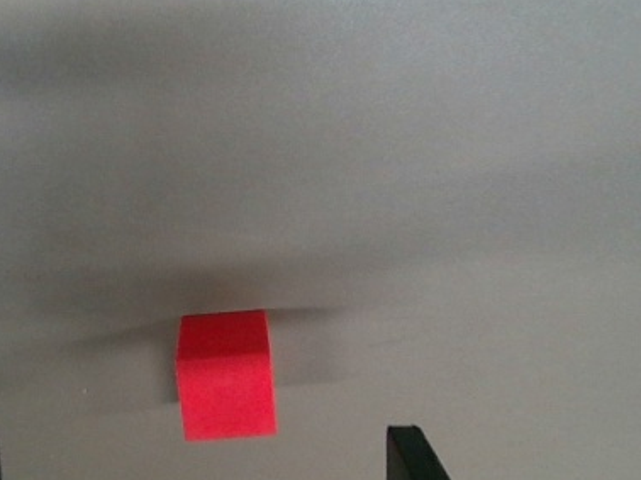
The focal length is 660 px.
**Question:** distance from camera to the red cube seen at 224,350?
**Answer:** The depth is 9.6 inches.

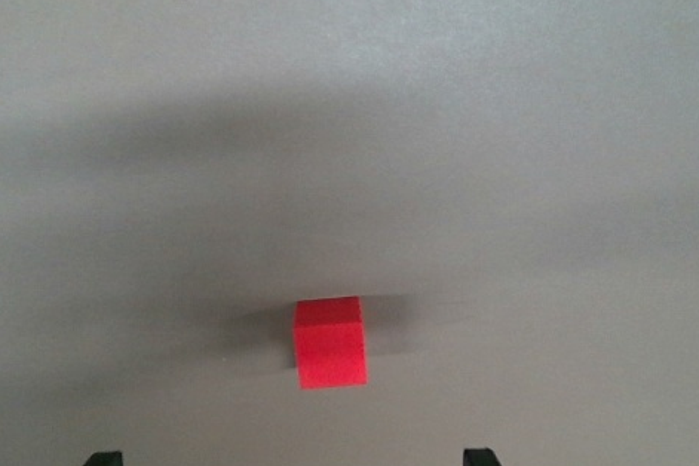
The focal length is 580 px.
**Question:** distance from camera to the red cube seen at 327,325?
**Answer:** The depth is 11.3 inches.

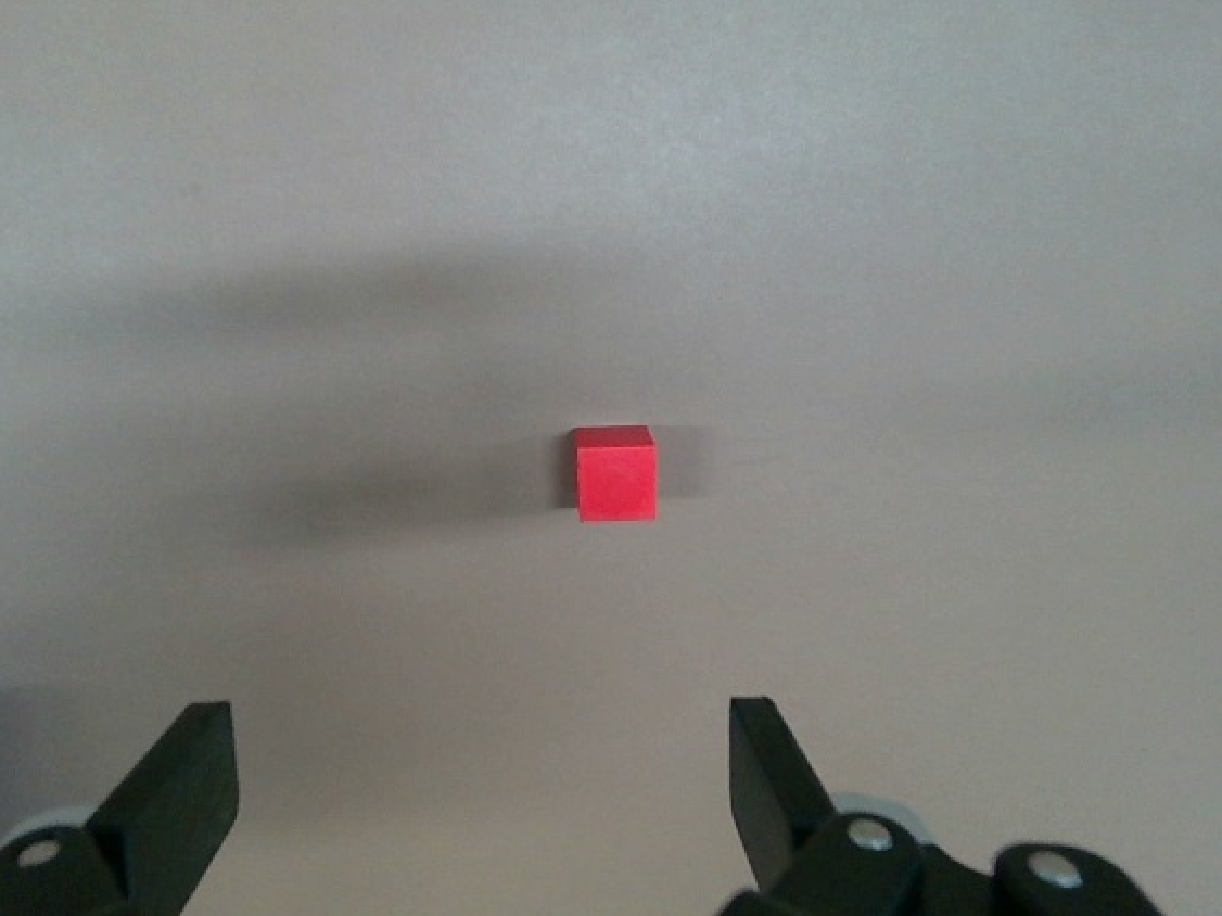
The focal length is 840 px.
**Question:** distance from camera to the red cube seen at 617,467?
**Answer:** The depth is 14.8 inches.

